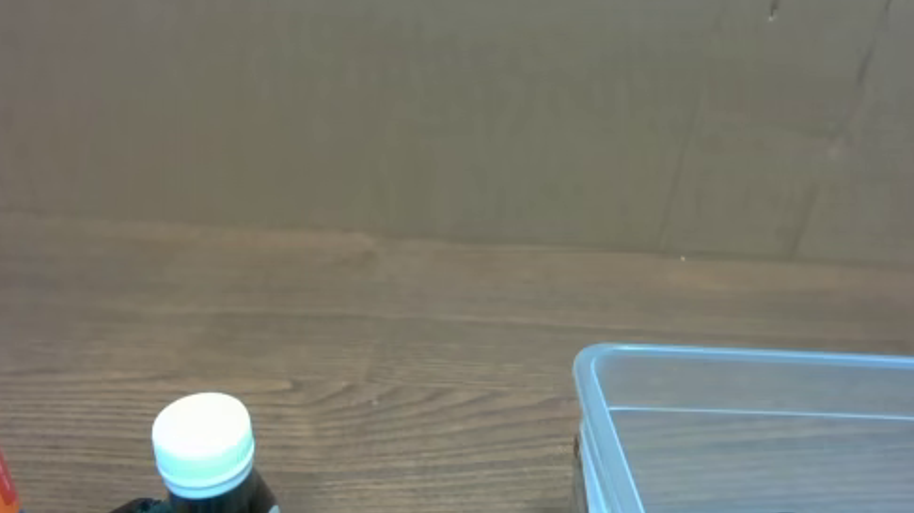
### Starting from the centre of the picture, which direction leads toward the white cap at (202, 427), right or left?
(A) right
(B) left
B

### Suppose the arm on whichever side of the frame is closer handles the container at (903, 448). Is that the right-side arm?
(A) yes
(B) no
A

